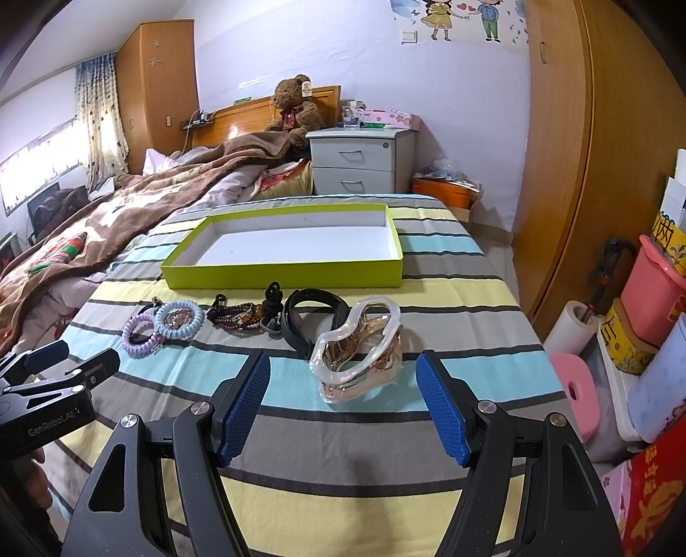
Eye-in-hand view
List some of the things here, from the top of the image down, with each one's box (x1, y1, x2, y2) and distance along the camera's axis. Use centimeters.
1. brown teddy bear: [265, 74, 325, 148], 109.3 cm
2. gray nightstand: [307, 128, 416, 195], 103.8 cm
3. green shallow box: [162, 204, 403, 290], 33.4 cm
4. brown beaded bracelet: [207, 282, 283, 334], 22.0 cm
5. black wristband: [281, 288, 350, 360], 19.3 cm
6. black hair tie: [129, 297, 163, 345], 21.6 cm
7. blue coil hair tie: [154, 300, 205, 340], 21.7 cm
8. purple coil hair tie: [121, 313, 163, 357], 20.2 cm

